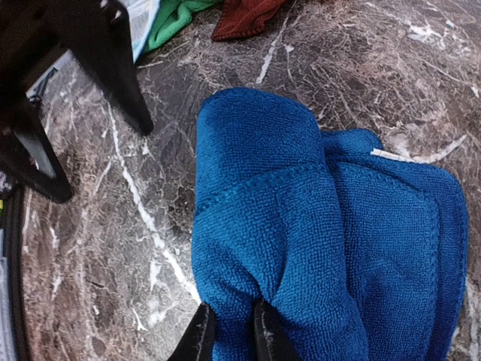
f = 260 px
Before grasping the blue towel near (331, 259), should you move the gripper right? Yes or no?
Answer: yes
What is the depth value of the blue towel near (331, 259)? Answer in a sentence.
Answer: In this image, the depth of the blue towel near (331, 259) is roughly 8.2 cm.
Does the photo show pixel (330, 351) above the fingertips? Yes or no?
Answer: No.
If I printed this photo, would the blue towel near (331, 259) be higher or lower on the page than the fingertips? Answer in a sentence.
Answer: In the photo, the blue towel near (331, 259) appears higher than the fingertips.
